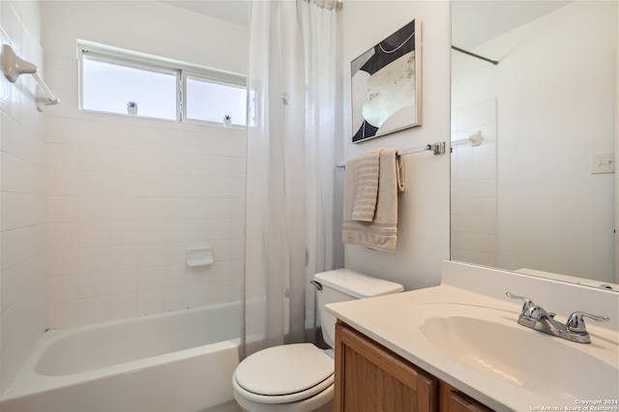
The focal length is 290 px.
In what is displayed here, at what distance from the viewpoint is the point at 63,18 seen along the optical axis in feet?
5.69

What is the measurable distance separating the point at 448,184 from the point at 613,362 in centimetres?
72

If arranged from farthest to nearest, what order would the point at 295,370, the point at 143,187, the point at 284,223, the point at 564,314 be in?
the point at 143,187 → the point at 284,223 → the point at 295,370 → the point at 564,314

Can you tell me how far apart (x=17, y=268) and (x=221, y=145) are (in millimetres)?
1348

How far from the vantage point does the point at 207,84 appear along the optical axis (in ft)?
7.50

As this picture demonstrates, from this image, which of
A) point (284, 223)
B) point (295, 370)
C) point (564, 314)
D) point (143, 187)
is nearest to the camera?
point (564, 314)

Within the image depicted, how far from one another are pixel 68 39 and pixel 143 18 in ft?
1.53

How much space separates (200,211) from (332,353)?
138 cm

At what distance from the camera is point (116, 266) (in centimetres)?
191

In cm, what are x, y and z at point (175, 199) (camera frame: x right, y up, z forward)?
(-97, 5, 207)

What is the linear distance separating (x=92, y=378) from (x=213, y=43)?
2.16 meters

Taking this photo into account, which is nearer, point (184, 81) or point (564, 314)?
point (564, 314)

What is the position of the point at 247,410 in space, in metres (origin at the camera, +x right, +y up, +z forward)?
(-0.24, -0.80, 1.12)

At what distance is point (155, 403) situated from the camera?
130cm

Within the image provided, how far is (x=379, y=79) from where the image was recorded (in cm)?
147

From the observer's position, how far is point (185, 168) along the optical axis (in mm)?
2100

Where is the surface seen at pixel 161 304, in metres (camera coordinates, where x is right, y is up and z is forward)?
(-1.05, -0.70, 2.04)

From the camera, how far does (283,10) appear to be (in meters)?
1.58

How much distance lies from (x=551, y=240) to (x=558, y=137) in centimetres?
32

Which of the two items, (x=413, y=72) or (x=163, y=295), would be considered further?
(x=163, y=295)

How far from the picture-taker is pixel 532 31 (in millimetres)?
940

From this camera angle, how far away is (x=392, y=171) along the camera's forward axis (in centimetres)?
129

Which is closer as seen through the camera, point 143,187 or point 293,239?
point 293,239
